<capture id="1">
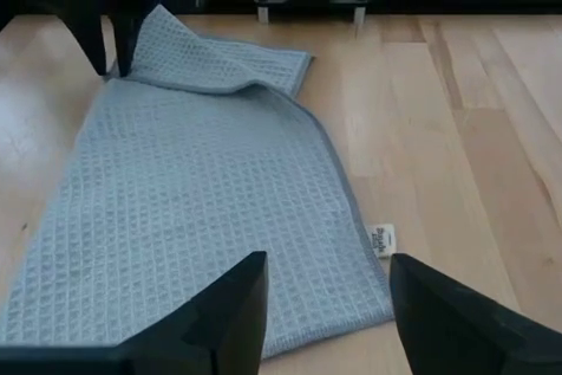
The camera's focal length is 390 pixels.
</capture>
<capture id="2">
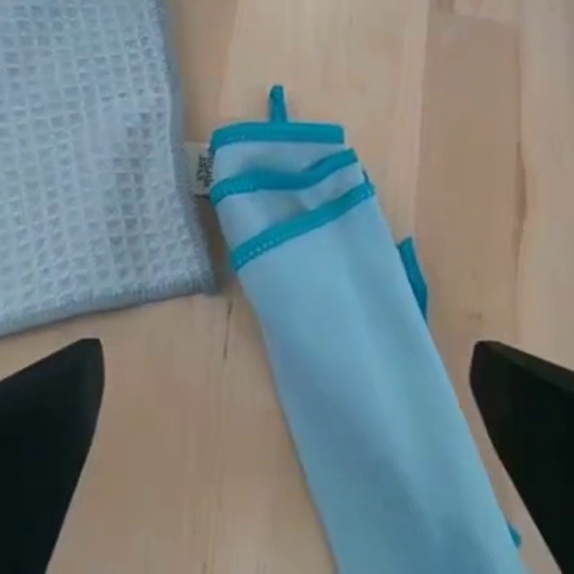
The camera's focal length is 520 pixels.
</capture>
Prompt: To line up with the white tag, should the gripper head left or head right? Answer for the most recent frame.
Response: left

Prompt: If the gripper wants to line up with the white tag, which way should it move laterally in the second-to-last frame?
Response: right

